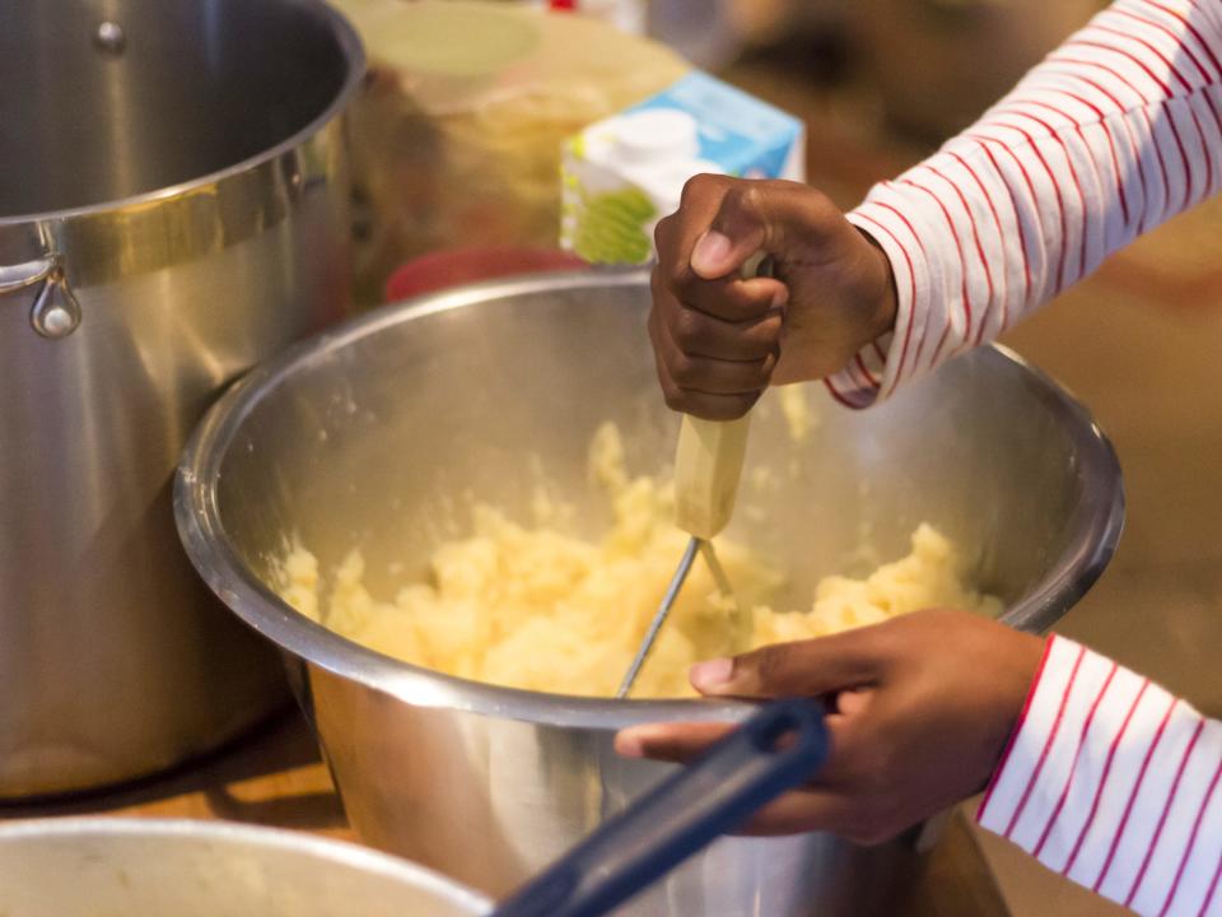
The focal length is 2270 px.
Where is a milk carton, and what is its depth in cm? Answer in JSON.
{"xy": [665, 159], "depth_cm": 115.4}
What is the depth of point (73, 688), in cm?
97.2
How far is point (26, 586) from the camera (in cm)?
94.1
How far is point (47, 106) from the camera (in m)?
1.104
